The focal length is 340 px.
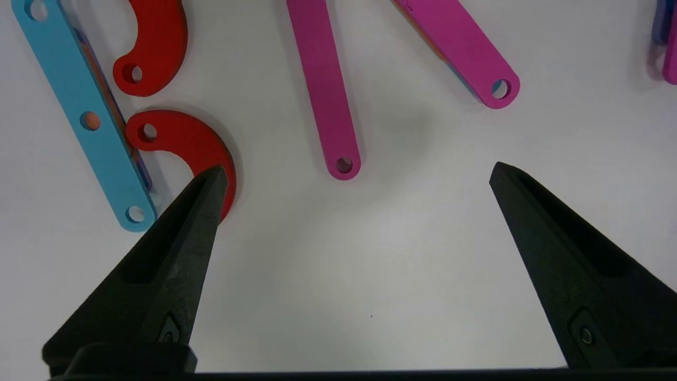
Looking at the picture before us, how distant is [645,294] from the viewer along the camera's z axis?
0.069 m

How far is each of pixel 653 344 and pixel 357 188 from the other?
0.456ft

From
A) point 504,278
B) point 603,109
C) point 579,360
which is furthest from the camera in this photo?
point 504,278

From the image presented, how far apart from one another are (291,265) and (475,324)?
0.401ft

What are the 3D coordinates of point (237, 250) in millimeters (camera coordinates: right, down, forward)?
(-57, 36, 198)

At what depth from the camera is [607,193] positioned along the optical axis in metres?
0.195

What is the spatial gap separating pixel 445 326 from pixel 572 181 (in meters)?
0.114

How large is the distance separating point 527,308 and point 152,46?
25.9cm

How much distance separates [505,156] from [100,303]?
18.9cm

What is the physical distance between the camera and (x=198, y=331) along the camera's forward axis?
0.694 ft

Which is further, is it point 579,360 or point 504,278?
point 504,278

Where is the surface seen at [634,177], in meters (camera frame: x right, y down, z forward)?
(0.171, -0.006, 0.192)

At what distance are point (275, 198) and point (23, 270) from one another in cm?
15.6

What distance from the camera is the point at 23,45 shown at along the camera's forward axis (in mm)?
167

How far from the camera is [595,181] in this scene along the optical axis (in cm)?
19.2

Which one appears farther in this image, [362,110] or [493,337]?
[493,337]

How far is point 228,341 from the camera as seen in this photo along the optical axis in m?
0.214

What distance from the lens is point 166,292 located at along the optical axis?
76mm

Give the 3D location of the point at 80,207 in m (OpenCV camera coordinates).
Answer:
(-0.142, 0.011, 0.189)

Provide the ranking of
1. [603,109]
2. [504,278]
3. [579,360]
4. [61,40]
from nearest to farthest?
[579,360], [61,40], [603,109], [504,278]

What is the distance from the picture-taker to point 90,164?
0.170 metres

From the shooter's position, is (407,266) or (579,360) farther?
(407,266)

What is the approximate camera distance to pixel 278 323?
211 millimetres
